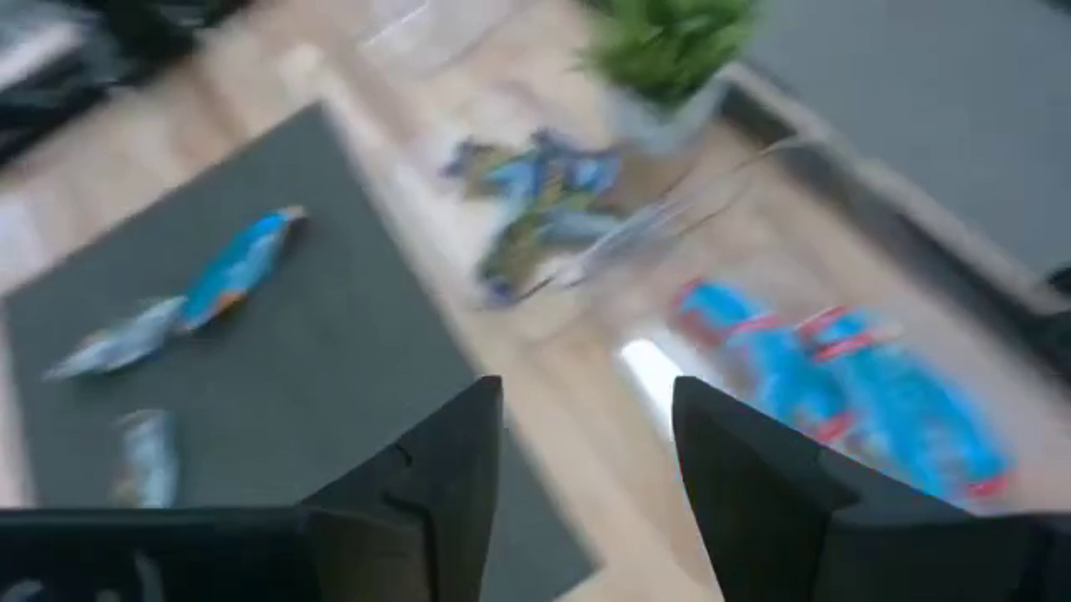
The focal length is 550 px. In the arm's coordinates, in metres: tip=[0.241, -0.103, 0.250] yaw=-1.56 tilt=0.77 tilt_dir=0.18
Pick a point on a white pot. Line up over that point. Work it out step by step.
White pot: at (660, 132)
Where the gripper would land: (623, 490)
Error right in the picture ≈ 0.041 m
Error up in the picture ≈ 0.239 m
Picture right, in the arm's axes = (cos(yaw), sin(yaw)) = (cos(-1.56), sin(-1.56)) = (0.011, -1.000)
Picture up, in the arm's axes = (-sin(yaw), cos(yaw)) = (1.000, 0.011)
Move = error right · picture right + error up · picture up = 0.041 · (0.011, -1.000) + 0.239 · (1.000, 0.011) = (0.239, -0.038) m
New position = tip + move = (0.241, -0.103) + (0.239, -0.038) = (0.480, -0.141) m
Length of the move = √(0.239² + (-0.038)²) = 0.242 m
Lined up to begin with (within 0.02 m)? 0.242 ≥ 0.02, so no
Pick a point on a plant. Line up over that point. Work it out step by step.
Plant: at (663, 40)
Where the gripper would land: (623, 490)
Error right in the picture ≈ 0.041 m
Error up in the picture ≈ 0.246 m
Picture right, in the arm's axes = (cos(yaw), sin(yaw)) = (cos(-1.56), sin(-1.56)) = (0.011, -1.000)
Picture up, in the arm's axes = (-sin(yaw), cos(yaw)) = (1.000, 0.011)
Move = error right · picture right + error up · picture up = 0.041 · (0.011, -1.000) + 0.246 · (1.000, 0.011) = (0.246, -0.038) m
New position = tip + move = (0.241, -0.103) + (0.246, -0.038) = (0.487, -0.141) m
Length of the move = √(0.246² + (-0.038)²) = 0.249 m
Lined up to begin with (within 0.02 m)? 0.249 ≥ 0.02, so no
